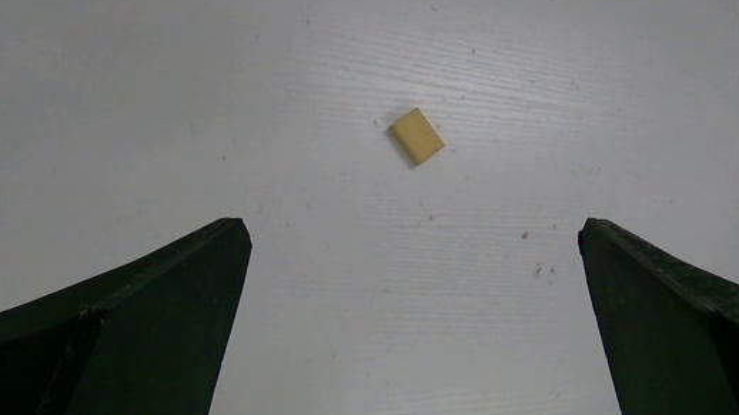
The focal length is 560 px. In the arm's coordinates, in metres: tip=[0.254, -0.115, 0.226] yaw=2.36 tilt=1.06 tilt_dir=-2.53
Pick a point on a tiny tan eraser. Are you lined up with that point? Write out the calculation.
Tiny tan eraser: pixel (414, 133)
Where the gripper would land, going straight down: (328, 241)
Gap right in the picture: about 0.053 m
Gap up in the picture: about 0.070 m
Picture right, in the arm's axes = (cos(yaw), sin(yaw)) = (cos(2.36), sin(2.36)) = (-0.710, 0.704)
Picture up, in the arm's axes = (-sin(yaw), cos(yaw)) = (-0.704, -0.710)
Move = gap right * picture right + gap up * picture up = 0.053 * (-0.710, 0.704) + 0.070 * (-0.704, -0.710) = (-0.087, -0.012) m
New position = tip + move = (0.254, -0.115) + (-0.087, -0.012) = (0.167, -0.127) m
Length of the move = sqrt((-0.087)^2 + (-0.012)^2) = 0.088 m
Lined up (within 0.02 m)? 0.088 >= 0.02, so no
